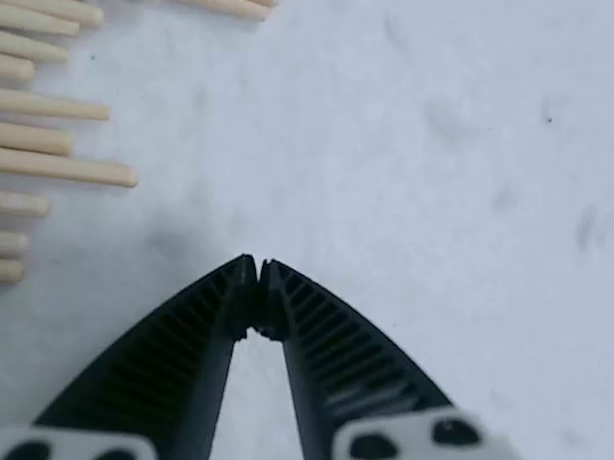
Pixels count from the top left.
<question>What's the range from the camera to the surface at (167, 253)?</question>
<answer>Roughly 15 centimeters from the viewpoint.</answer>
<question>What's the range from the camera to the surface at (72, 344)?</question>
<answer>Roughly 14 centimeters from the viewpoint.</answer>
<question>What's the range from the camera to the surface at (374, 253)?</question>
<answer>Roughly 17 centimeters from the viewpoint.</answer>
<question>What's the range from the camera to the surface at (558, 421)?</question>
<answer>Roughly 19 centimeters from the viewpoint.</answer>
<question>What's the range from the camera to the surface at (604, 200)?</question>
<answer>Roughly 20 centimeters from the viewpoint.</answer>
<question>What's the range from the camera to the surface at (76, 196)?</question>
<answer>Roughly 14 centimeters from the viewpoint.</answer>
